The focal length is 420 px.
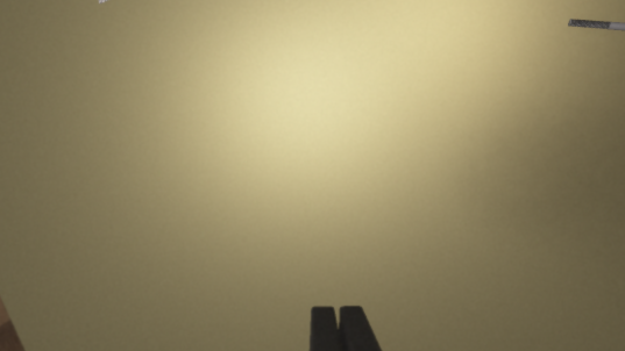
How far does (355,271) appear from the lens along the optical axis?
235mm

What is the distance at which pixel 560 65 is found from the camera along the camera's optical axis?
0.18 meters

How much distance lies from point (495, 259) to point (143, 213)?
212 millimetres

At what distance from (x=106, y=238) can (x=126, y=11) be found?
0.15m

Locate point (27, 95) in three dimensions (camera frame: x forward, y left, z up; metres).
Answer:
(0.277, 0.197, 0.055)

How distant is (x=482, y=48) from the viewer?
186mm

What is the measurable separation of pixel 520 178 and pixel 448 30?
0.247ft

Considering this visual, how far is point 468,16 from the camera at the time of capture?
0.18 metres

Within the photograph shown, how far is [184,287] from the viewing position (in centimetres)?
27.8

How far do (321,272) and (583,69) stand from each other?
0.16 meters

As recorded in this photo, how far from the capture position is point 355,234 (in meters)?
0.23

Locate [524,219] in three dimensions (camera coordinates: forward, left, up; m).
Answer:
(0.200, -0.099, -0.021)

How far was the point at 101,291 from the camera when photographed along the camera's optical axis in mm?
305

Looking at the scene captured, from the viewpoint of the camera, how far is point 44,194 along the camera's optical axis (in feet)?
0.97

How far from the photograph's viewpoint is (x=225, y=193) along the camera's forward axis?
0.814 ft

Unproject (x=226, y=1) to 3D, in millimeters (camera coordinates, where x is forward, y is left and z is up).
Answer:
(216, 46, 92)

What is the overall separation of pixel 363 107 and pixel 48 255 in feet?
0.89
